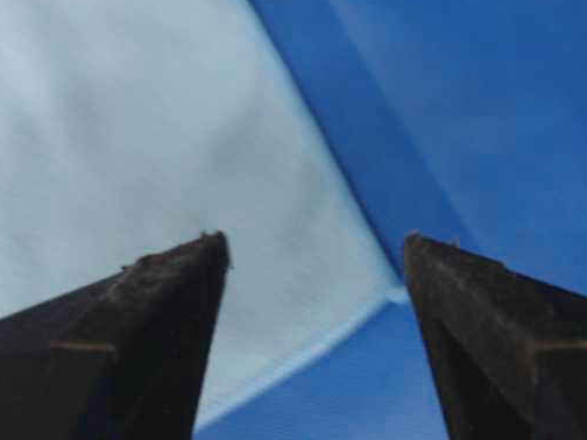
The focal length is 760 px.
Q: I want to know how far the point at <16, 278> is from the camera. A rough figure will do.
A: 27 centimetres
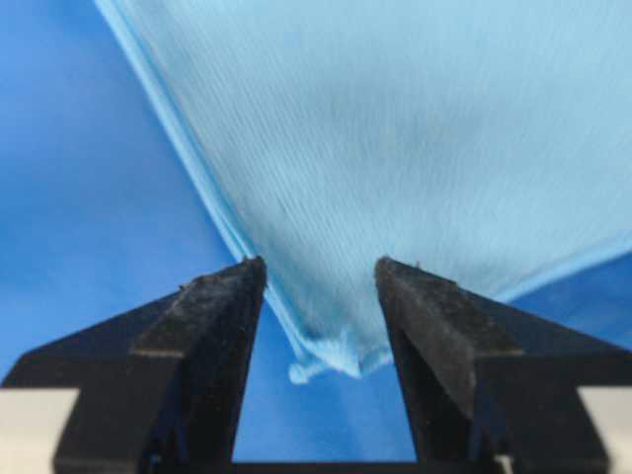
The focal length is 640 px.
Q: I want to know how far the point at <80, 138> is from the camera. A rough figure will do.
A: 22 centimetres
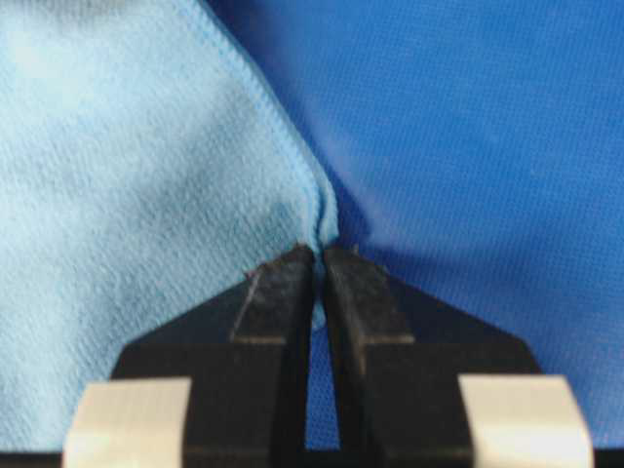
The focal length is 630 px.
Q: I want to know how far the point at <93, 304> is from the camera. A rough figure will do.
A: 17 centimetres
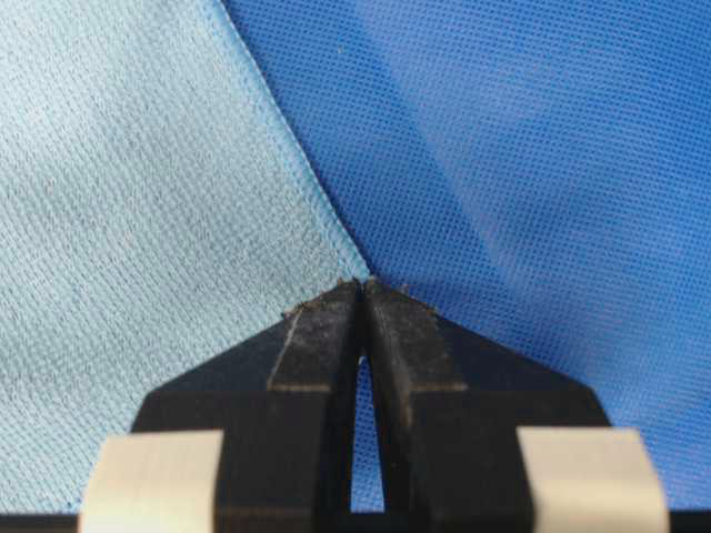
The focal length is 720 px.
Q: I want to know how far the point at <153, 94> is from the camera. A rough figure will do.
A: 16 centimetres
